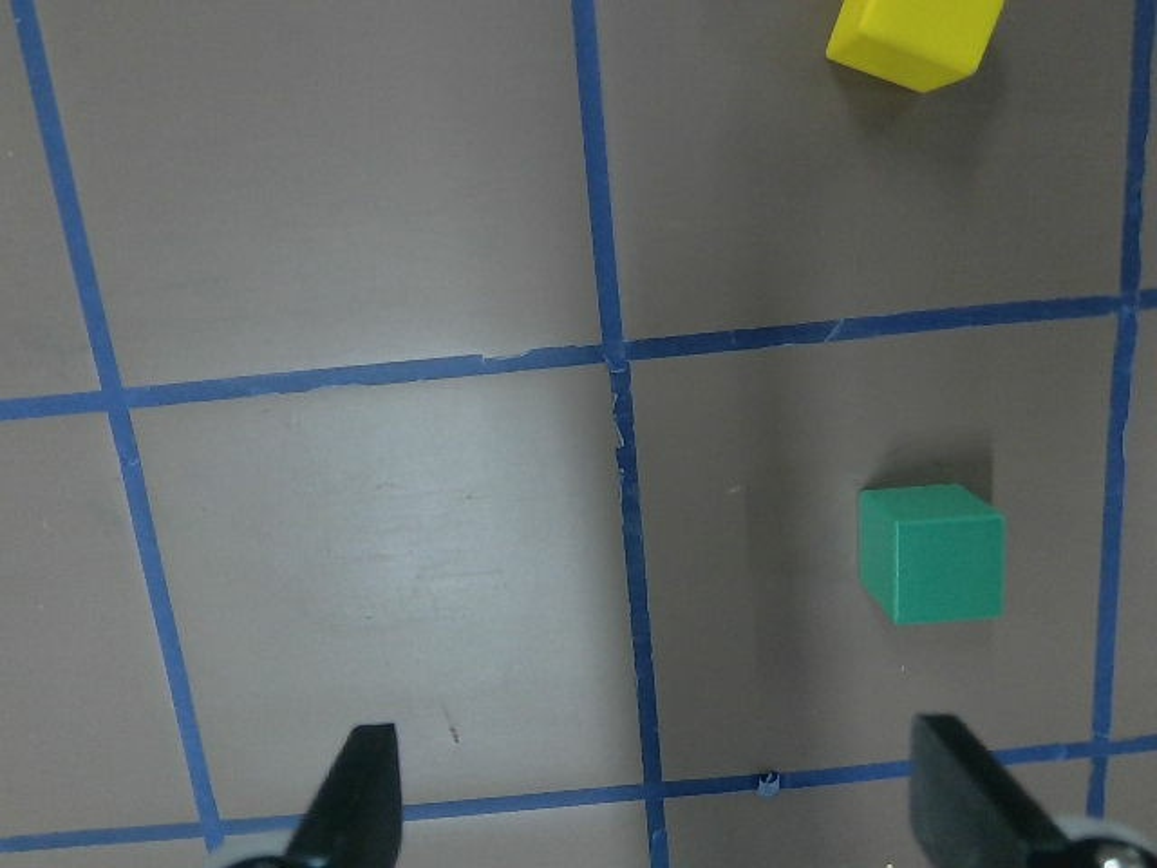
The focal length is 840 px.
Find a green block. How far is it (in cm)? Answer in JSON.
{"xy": [930, 537], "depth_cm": 36.6}
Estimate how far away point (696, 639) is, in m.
0.431
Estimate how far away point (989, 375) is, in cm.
40.0
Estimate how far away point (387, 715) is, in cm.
44.0
